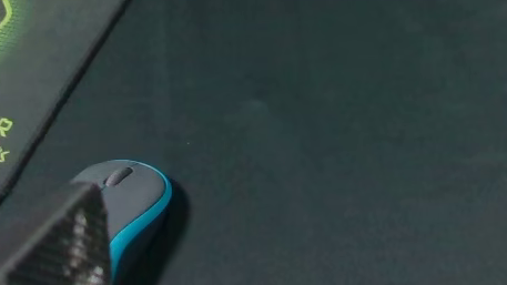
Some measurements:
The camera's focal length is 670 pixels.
(1) gap between jaw tips and the mouse at x=137, y=192, in metres? Leave out the unit.
Solution: 0.287
